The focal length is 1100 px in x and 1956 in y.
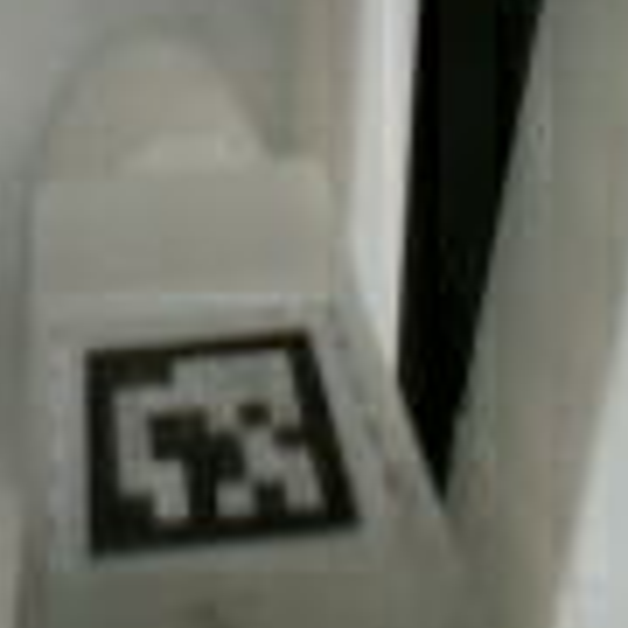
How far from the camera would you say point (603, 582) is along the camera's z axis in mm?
154

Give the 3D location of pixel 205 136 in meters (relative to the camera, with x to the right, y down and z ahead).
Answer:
(-0.014, -0.013, 0.143)

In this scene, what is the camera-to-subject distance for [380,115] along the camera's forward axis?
0.430ft

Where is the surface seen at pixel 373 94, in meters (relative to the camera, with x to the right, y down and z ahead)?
(0.007, -0.015, 0.131)

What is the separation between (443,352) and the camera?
17.4 cm

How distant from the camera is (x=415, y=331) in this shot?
0.565 ft

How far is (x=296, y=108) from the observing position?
15.2cm

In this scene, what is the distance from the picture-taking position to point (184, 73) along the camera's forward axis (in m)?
0.145

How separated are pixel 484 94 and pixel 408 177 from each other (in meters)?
0.013

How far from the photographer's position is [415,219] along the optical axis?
0.549 ft

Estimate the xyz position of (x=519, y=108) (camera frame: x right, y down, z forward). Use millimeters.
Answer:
(30, -17, 169)

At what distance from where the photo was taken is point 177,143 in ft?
0.466

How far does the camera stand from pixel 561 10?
0.162m
